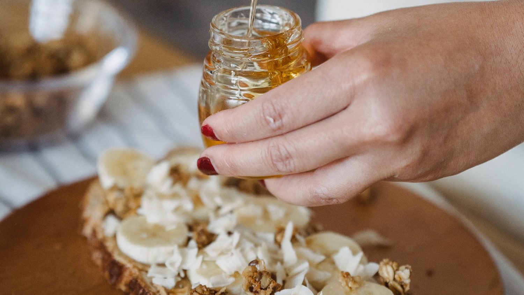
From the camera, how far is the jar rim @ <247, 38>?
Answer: I'd estimate 30.9 cm.
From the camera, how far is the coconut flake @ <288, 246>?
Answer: I'd estimate 35.7 cm.
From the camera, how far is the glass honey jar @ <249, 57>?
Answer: I'd estimate 31.3 cm.
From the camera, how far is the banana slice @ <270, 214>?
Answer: I'd estimate 39.6 cm.
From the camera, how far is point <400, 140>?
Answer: I'd estimate 28.3 cm.
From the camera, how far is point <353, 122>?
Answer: I'd estimate 28.2 cm.
